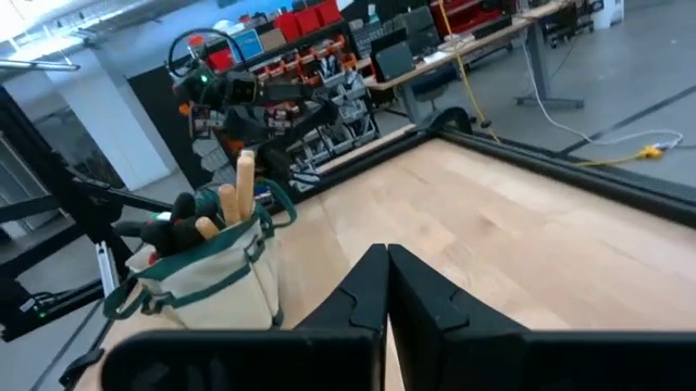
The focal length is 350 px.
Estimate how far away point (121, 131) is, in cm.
491.9
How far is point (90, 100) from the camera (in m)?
4.738
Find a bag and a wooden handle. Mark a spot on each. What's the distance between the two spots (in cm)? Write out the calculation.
Bag: at (211, 282), depth ≈ 36.8 cm
Wooden handle: at (225, 191), depth ≈ 37.3 cm
Gap in the image plane ≈ 9.7 cm
Depth gap = 37.3 − 36.8 = 0.5 cm
Distance = √(gap in the image plane² + depth gap²) = √(9.7² + 0.5²) = 9.7 cm
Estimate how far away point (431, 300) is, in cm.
6.8
